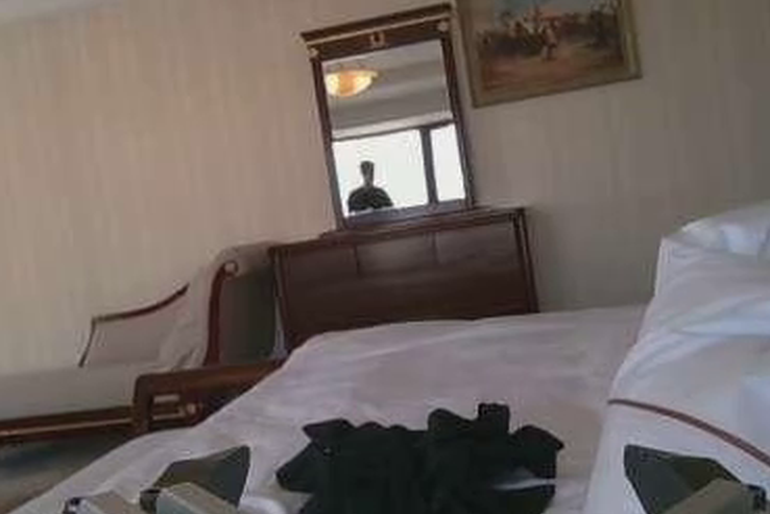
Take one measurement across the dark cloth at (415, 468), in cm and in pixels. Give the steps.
Physical span ≈ 30.1 cm
Edge pixels: (280, 468), (554, 468)
Span in pixels = 554 - 280 = 274 px
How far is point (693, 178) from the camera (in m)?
3.839
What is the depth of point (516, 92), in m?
3.934
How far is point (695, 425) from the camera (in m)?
0.486
